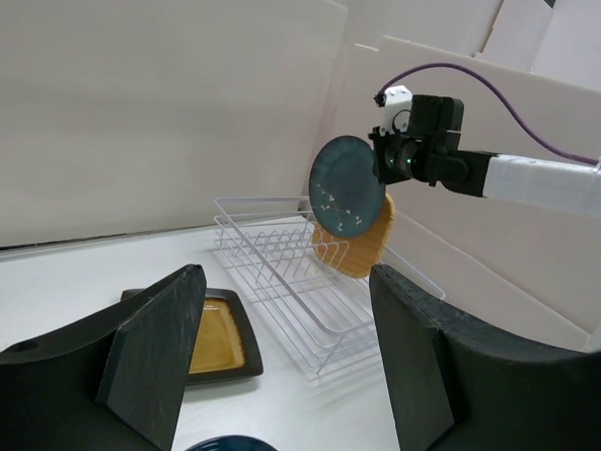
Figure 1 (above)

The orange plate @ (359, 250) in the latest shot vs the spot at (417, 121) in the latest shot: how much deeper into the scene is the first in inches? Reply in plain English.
Close to 11.0 inches.
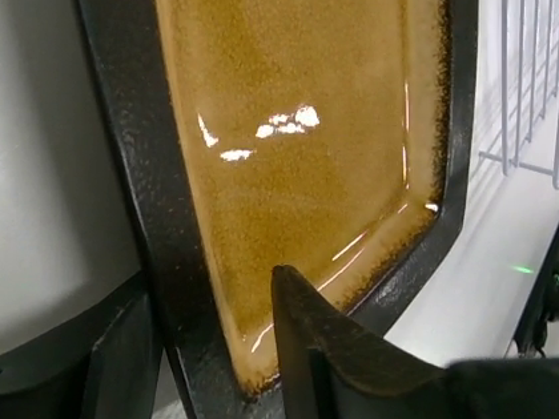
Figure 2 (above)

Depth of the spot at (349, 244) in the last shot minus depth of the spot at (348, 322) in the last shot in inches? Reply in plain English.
Estimated 4.3 inches.
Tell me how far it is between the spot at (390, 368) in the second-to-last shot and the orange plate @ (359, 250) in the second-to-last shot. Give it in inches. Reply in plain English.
About 28.7 inches.
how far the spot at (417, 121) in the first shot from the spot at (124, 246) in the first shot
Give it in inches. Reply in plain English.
Around 22.8 inches, point to point.
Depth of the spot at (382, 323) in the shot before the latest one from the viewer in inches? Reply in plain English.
5.1 inches, roughly.
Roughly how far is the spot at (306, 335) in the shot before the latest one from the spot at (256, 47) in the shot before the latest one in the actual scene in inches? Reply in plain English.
Estimated: 23.3 inches.
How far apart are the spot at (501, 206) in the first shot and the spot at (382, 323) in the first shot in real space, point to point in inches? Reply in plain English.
Straight line: 30.9 inches.
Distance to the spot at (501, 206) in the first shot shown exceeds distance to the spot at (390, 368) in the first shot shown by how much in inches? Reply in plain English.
by 27.2 inches
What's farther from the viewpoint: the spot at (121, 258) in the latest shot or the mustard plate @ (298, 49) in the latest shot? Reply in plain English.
That would be the mustard plate @ (298, 49) in the latest shot.
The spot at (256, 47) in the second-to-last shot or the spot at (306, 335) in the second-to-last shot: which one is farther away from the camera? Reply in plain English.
The spot at (256, 47) in the second-to-last shot, by depth.
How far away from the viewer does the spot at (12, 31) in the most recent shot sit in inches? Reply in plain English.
Approximately 3.8 inches.
